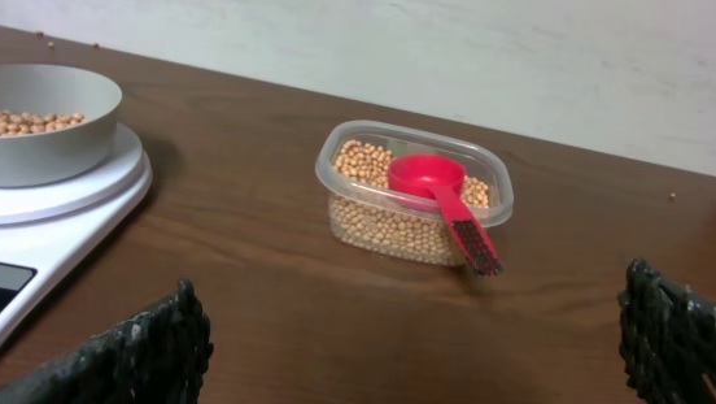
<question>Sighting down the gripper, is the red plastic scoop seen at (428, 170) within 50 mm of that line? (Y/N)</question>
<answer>N.</answer>
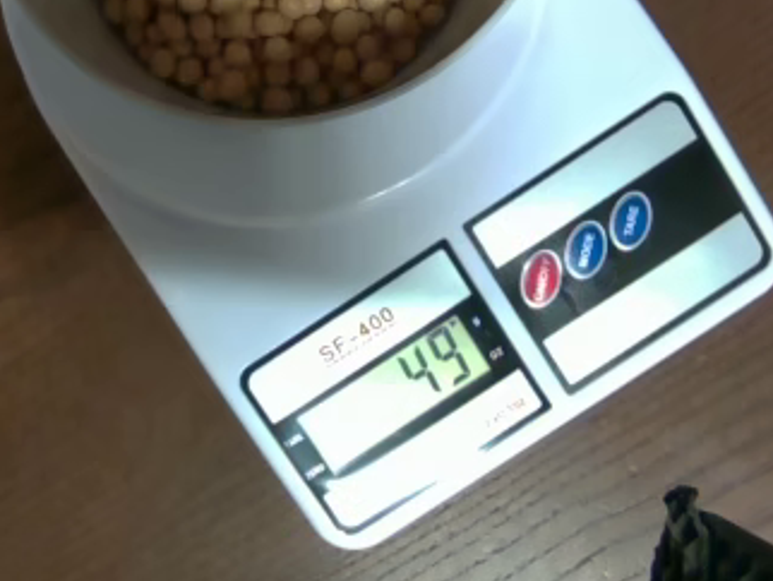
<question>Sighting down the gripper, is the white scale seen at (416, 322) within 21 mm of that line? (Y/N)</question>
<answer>N.</answer>
